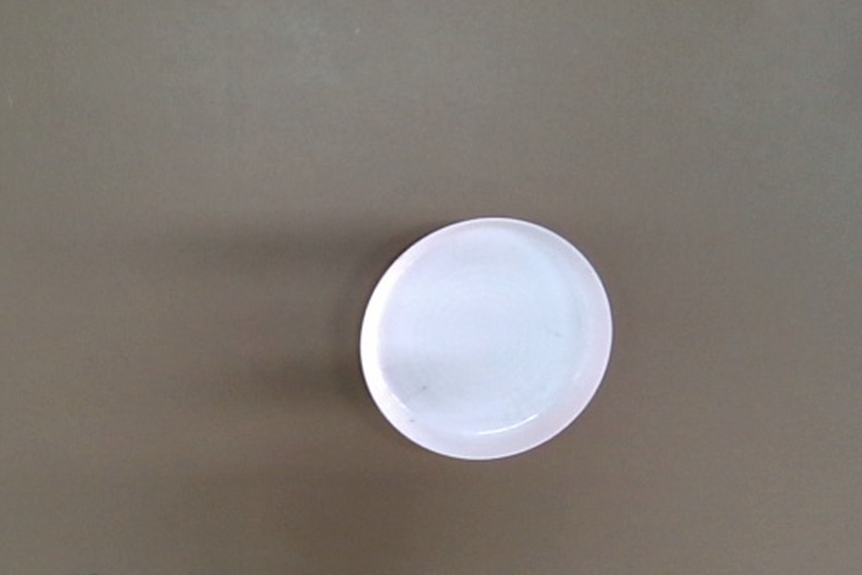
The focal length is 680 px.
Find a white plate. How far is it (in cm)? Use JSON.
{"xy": [486, 333], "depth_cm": 51.1}
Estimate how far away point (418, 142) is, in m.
0.470
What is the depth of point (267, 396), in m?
0.522
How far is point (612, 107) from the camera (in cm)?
46.5
